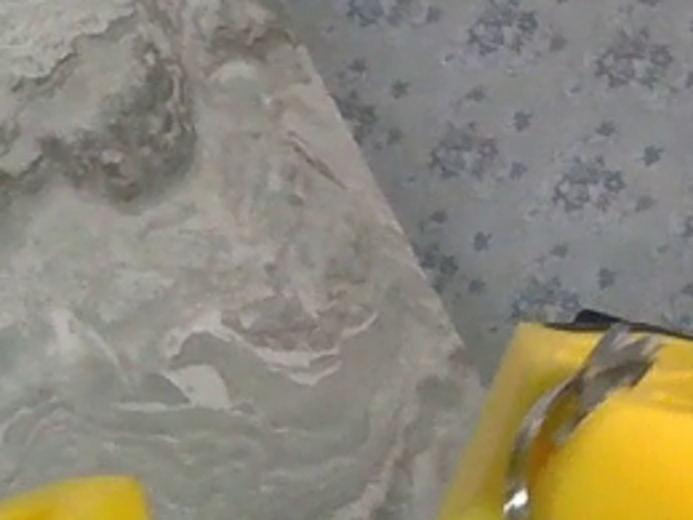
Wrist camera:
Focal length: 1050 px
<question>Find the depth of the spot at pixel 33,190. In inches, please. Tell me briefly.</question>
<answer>In camera coordinates, the spot at pixel 33,190 has a depth of 16.6 in.</answer>
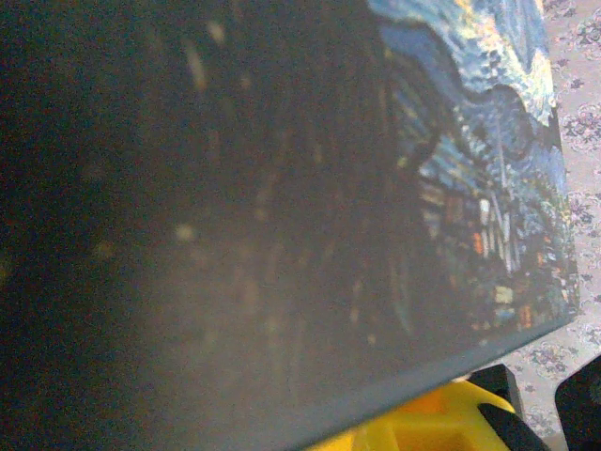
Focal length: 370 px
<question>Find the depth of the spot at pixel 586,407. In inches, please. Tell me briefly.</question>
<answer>In camera coordinates, the spot at pixel 586,407 has a depth of 5.0 in.</answer>
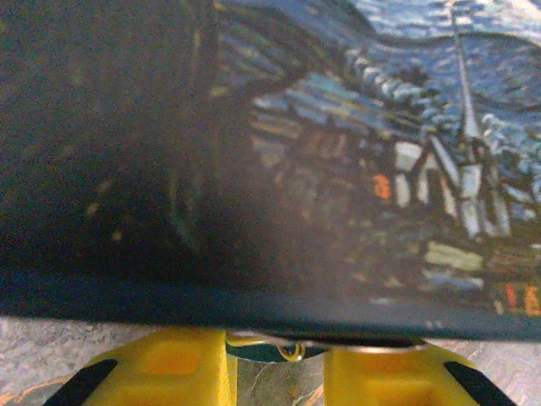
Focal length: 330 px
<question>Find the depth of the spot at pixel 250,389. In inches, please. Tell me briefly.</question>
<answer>In camera coordinates, the spot at pixel 250,389 has a depth of 3.7 in.</answer>
